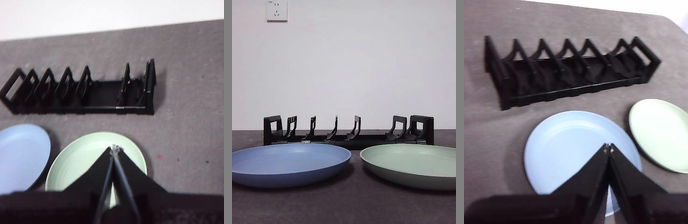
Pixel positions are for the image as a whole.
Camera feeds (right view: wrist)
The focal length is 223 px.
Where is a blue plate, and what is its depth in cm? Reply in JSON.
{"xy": [573, 152], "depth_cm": 39.8}
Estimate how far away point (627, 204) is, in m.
0.076
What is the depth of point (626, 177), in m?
0.091
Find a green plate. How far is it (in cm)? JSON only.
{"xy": [668, 134], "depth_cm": 52.5}
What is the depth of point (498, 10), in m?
0.625
